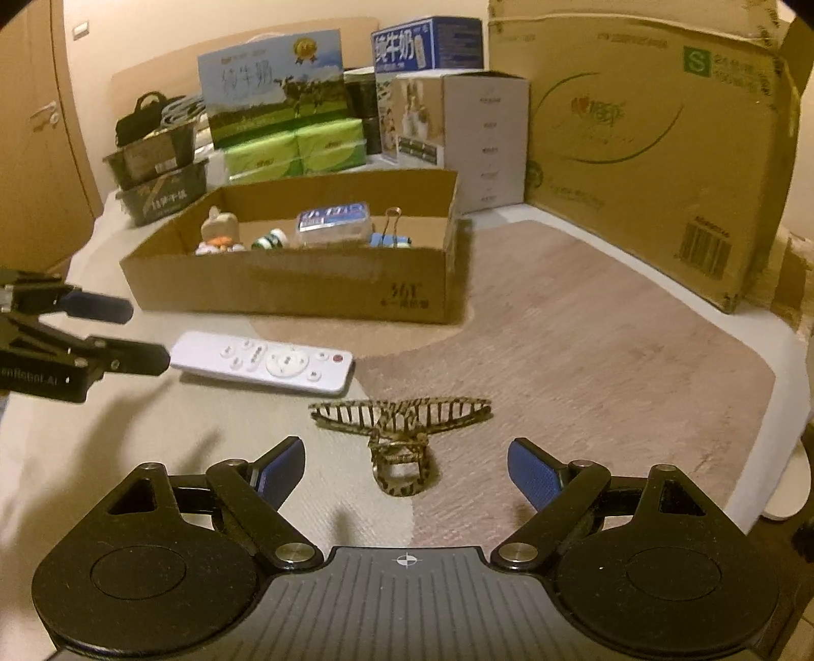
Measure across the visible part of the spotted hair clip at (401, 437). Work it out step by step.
Physical size: about 5.2 cm
Endpoints: (400, 400), (404, 497)
Size in the image = sqrt((404 - 400)^2 + (497 - 400)^2) = 97 px
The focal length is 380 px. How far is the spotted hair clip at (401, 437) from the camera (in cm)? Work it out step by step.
Depth = focal length * physical size / size in the image = 380 * 5.2 / 97 = 20.4 cm
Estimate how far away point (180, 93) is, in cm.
112.8
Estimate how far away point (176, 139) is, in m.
0.520
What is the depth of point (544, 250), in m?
0.374
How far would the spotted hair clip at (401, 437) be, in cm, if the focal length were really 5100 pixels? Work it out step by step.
Depth = focal length * physical size / size in the image = 5100 * 5.2 / 97 = 273.4 cm
